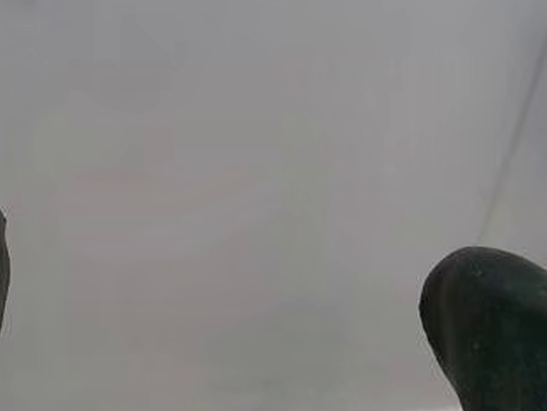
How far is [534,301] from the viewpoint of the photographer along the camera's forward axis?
0.272 feet

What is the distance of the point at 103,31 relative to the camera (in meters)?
0.53

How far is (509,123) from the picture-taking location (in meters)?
0.71

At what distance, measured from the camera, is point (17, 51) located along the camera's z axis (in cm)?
52.2

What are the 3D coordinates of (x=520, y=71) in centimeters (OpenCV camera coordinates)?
(22.7, -12.4, 67.8)

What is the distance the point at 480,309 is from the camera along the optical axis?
9.2 centimetres

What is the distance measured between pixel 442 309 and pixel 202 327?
681 millimetres

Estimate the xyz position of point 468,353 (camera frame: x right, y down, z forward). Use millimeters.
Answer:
(26, 20, 95)

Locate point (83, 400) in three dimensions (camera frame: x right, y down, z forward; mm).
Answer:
(-228, 233, 780)

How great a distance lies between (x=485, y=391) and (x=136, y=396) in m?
0.76

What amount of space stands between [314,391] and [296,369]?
0.06 meters

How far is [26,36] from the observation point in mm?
517

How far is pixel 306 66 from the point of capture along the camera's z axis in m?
0.60

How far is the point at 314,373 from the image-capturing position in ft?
2.80

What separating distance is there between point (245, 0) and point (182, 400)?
49.5 cm

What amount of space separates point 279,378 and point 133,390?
0.598 feet

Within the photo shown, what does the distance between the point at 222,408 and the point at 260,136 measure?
39.3 cm

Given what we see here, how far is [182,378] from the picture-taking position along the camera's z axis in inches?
31.56
